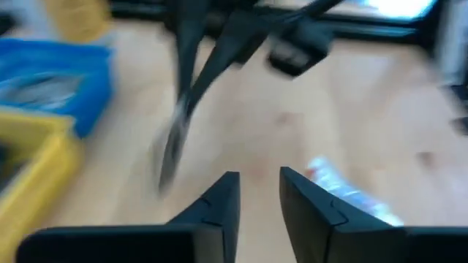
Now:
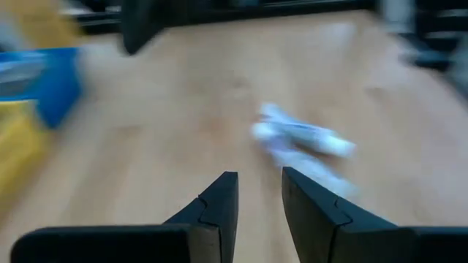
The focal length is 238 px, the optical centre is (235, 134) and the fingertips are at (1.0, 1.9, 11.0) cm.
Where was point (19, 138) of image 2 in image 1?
[56, 159]
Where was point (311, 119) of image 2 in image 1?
[359, 180]
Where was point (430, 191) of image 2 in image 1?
out of view
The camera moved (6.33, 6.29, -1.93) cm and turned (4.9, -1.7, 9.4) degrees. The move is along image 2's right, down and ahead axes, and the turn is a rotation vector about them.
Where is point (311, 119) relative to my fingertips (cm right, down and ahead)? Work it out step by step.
In image 1: (359, 180)
Lens distortion: small
Corrected for the turn = (359, 180) rotated by (-4.9, 1.7, -9.4) degrees = (378, 180)
Parallax in x = 378 - 311 = 67 px
Pixels from centre = 378 - 235 = 143 px
Depth = (focal length * move right - pixels from centre * move ahead) / parallax = (238 * 6.33 - 143 * (-1.93)) / 67 = (1506.54 - (-275.99)) / 67 = 1782.53 / 67 = 26.6 cm
Right of the camera = (x - centre x) * depth / focal length = (311 - 235) * 26.6 / 238 = 8.5 cm
Down from the camera = (y - centre y) * depth / focal length = (119 - 134) * 26.6 / 238 = -1.7 cm
From the fingertips = (right, down, depth) - fingertips = (8.5, -1.7, 26.6) - (1.0, 1.9, 11.0) = (7.5, -3.6, 15.6) cm
Between the fingers? no
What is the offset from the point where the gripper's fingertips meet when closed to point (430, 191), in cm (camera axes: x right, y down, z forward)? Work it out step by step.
In image 1: out of view, so can't triangulate
Depth by eye ≈ 18.8 cm
Right of the camera ≈ 15.6 cm
Down from the camera ≈ 4.5 cm
From the fingertips = (right, down, depth) - fingertips = (15.6, 4.5, 18.8) - (1.0, 1.9, 11.0) = (14.6, 2.6, 7.8) cm
Between the fingers? no
